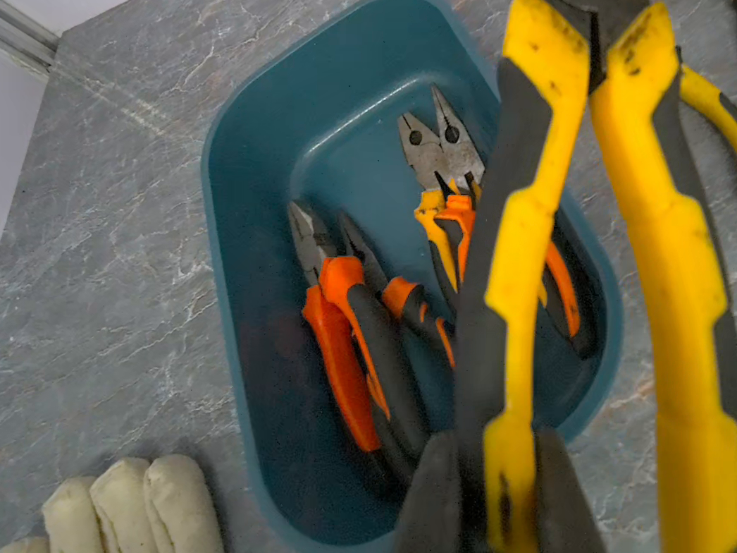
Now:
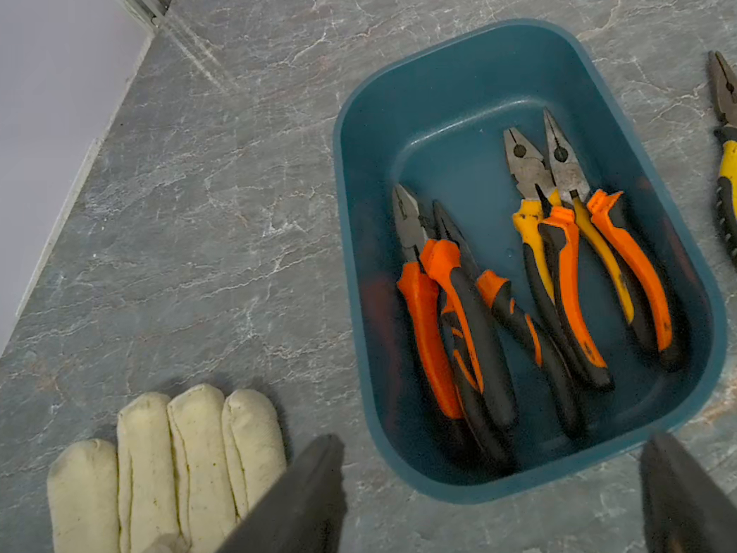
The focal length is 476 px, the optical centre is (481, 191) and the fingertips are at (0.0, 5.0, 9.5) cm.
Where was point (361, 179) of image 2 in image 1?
[250, 205]
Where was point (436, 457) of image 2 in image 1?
[362, 499]
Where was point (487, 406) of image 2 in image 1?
[396, 435]
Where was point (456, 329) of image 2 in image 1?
[361, 354]
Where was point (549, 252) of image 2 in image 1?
[452, 246]
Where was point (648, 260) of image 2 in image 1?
[550, 238]
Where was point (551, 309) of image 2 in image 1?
[459, 309]
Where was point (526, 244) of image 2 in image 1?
[431, 241]
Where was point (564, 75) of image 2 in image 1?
[446, 43]
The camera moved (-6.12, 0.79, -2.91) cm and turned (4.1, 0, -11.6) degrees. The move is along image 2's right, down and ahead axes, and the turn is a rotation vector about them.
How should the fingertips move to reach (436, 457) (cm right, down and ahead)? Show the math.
Same point in image 1: (362, 499)
Lens distortion: small
With the camera's turn undone = (362, 499) rotated by (-4.1, 0, 11.6) degrees = (290, 517)
Shift in x = 290 - 436 = -146 px
Pixels from centre = 290 - 481 = -191 px
Depth = (focal length · move right - pixels from centre · move ahead) / shift = (476 · (-6.12) - (-191) · (-2.91)) / (-146) = (-2913.12 - 555.81) / (-146) = -3468.93 / (-146) = 23.8 cm
Right of the camera ≈ -2.2 cm
Down from the camera ≈ 12.5 cm
Offset = (right, down, depth) - fingertips = (-2.2, 12.5, 23.8) - (0.0, 5.0, 9.5) = (-2.2, 7.5, 14.3) cm
Between the fingers? no
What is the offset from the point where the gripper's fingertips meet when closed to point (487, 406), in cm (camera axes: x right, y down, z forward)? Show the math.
Same point in image 1: (396, 435)
Lens distortion: small
With the camera's turn undone = (396, 435) rotated by (-4.1, 0, 11.6) degrees = (340, 456)
Shift in x = 340 - 487 = -147 px
Pixels from centre = 340 - 481 = -141 px
Depth = (focal length · move right - pixels from centre · move ahead) / shift = (476 · (-6.12) - (-141) · (-2.91)) / (-147) = (-2913.12 - 410.31) / (-147) = -3323.43 / (-147) = 22.6 cm
Right of the camera ≈ 0.3 cm
Down from the camera ≈ 9.6 cm
Offset = (right, down, depth) - fingertips = (0.3, 9.6, 22.6) - (0.0, 5.0, 9.5) = (0.3, 4.6, 13.1) cm
Between the fingers? no
